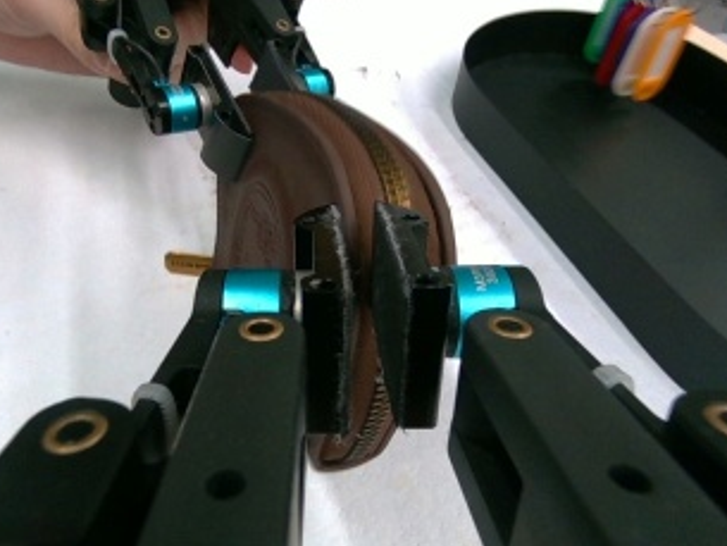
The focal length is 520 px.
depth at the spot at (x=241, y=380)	2.5 inches
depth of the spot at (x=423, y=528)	6.3 inches
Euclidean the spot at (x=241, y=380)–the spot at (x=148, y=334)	5.7 inches
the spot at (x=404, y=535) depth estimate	6.2 inches
